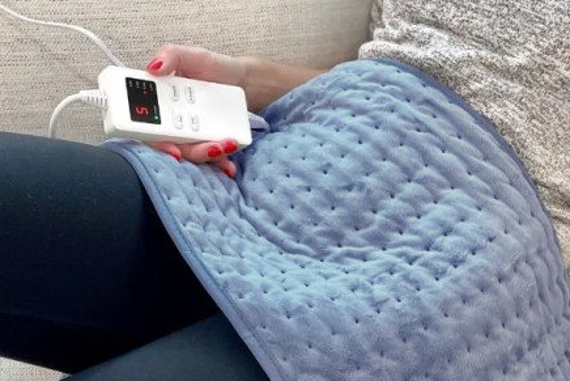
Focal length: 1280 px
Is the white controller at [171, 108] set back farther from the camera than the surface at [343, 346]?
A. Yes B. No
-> A
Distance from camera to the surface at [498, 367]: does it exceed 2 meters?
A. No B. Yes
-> A
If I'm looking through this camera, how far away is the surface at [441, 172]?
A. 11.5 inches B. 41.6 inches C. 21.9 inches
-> B
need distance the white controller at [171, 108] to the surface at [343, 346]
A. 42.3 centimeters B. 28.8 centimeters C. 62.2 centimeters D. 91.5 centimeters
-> B
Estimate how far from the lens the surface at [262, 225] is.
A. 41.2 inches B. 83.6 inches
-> A
